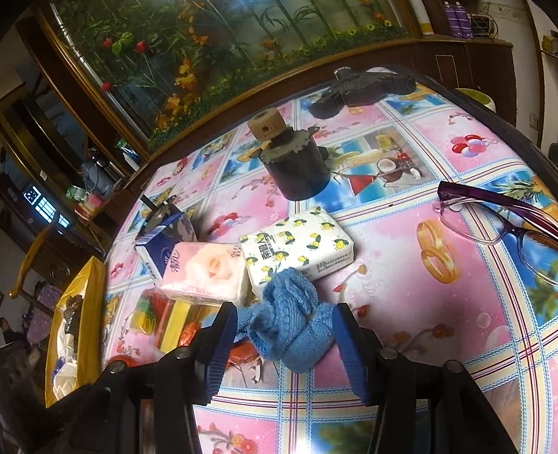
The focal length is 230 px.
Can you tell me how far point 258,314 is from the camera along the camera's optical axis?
12.9cm

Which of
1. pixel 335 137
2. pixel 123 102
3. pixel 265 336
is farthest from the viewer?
pixel 123 102

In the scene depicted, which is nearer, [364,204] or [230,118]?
[364,204]

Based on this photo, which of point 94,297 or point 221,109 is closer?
point 94,297

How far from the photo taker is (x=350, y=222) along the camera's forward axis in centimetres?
19.5

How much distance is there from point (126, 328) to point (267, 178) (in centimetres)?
29.4

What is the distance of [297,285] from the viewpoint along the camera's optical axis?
0.437 ft

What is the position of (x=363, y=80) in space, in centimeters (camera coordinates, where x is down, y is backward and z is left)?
(-26.4, -33.7, -14.8)

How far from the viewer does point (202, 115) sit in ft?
4.03

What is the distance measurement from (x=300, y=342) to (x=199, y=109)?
4.694 ft

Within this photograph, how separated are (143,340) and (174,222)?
0.487 ft

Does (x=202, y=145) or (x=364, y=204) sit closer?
(x=364, y=204)

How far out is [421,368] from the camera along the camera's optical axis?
6.3cm

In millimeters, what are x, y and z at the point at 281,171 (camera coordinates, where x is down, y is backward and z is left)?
(-54, -225, -2)

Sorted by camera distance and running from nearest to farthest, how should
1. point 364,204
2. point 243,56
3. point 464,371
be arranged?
point 464,371 < point 364,204 < point 243,56

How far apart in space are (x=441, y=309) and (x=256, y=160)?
33.7 centimetres

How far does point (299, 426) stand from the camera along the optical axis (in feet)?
0.34

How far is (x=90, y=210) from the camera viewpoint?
5.244 feet

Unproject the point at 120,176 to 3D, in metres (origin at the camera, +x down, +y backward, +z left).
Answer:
(-0.418, -1.480, 1.229)

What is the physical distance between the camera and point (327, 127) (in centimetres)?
33.9

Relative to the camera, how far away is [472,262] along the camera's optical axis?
0.12m

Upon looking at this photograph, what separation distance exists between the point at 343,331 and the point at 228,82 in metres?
1.40

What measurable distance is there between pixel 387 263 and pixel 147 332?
0.22m
